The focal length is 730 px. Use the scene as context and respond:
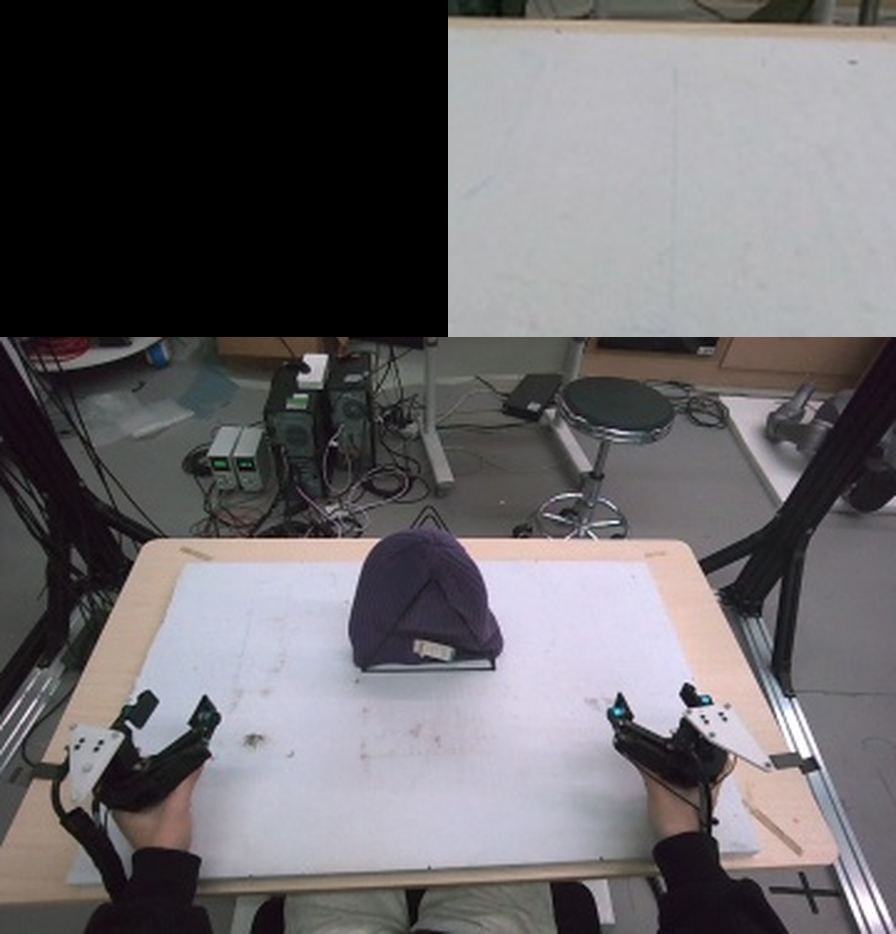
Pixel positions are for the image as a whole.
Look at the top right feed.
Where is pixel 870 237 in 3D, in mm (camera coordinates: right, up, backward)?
(67, -23, -262)

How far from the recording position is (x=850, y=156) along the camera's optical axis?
12.29 inches

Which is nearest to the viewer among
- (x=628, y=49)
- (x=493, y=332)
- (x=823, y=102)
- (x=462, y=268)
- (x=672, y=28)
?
(x=493, y=332)

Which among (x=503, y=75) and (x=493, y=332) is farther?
(x=503, y=75)

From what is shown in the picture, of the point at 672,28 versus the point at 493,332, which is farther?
the point at 672,28

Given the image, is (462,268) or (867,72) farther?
(867,72)

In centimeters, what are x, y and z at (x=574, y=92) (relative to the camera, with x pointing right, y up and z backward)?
(-4.9, 3.8, -35.9)

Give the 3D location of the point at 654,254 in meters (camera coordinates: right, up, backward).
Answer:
(-0.006, -0.029, -0.248)

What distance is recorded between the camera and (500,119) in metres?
0.330

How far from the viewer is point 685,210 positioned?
27.2 centimetres

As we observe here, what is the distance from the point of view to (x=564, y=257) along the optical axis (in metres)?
0.243

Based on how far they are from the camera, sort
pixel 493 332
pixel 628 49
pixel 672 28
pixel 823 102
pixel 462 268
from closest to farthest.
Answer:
1. pixel 493 332
2. pixel 462 268
3. pixel 823 102
4. pixel 628 49
5. pixel 672 28

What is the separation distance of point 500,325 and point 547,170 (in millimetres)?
91

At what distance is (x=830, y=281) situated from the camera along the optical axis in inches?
9.45

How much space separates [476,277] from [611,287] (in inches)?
1.72

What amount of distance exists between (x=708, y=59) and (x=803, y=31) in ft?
0.408

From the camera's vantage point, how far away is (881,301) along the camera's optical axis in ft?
0.764

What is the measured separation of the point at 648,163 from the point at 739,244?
63 mm

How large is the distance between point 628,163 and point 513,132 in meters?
0.057

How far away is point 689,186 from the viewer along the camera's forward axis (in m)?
0.286

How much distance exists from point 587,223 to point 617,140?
65 millimetres

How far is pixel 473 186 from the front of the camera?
0.918 feet

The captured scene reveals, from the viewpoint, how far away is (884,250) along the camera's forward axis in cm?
25.6
